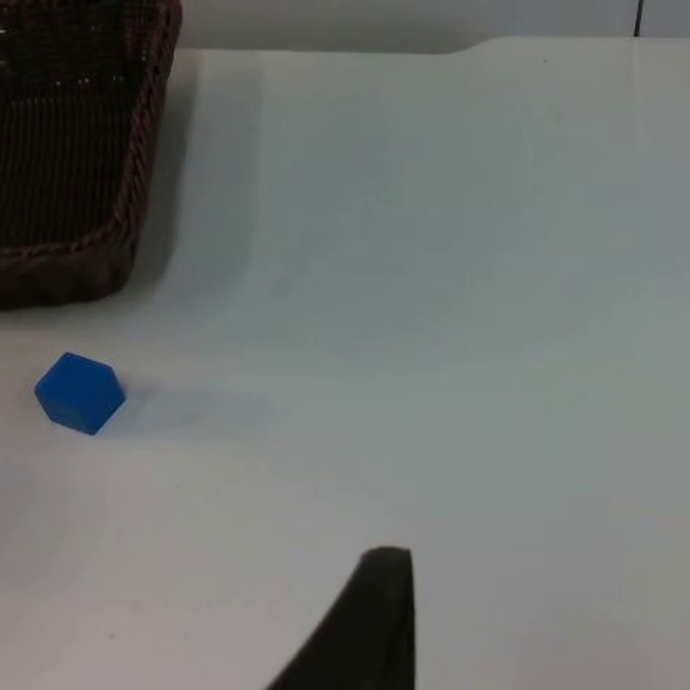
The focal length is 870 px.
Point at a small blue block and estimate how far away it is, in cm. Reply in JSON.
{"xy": [79, 391], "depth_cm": 46.3}
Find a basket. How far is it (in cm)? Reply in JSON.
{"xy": [79, 65], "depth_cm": 67.0}
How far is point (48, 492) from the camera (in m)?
0.46
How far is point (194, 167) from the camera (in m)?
0.62
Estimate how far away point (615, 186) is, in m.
0.60
